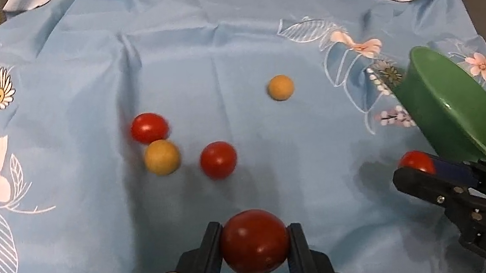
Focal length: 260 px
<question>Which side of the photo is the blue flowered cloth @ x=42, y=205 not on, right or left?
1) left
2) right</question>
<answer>2</answer>
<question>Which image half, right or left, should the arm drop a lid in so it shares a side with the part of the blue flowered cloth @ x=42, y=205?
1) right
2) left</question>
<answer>2</answer>
